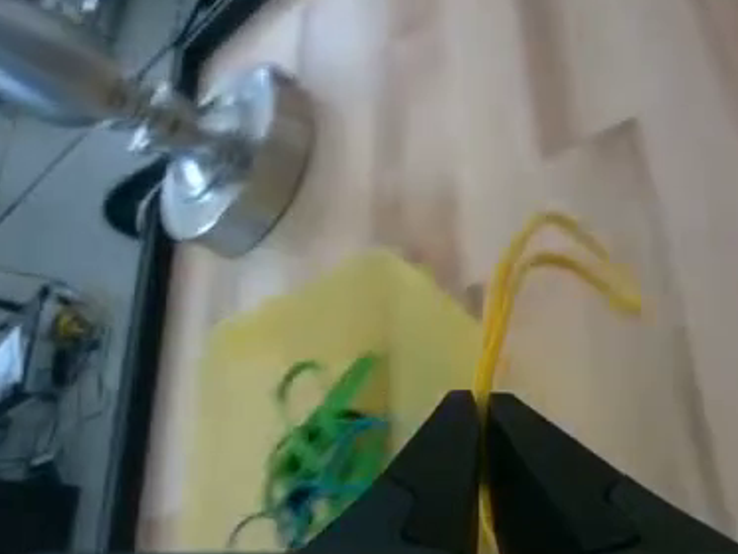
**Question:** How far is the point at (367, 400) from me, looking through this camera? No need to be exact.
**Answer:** 28 cm

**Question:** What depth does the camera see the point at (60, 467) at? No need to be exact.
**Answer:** 265 cm

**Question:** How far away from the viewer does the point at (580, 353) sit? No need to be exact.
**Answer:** 23 cm

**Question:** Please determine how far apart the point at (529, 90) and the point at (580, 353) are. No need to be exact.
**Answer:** 13 cm

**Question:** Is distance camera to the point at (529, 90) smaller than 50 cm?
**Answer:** Yes

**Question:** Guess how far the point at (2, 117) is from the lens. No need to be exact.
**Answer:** 517 cm

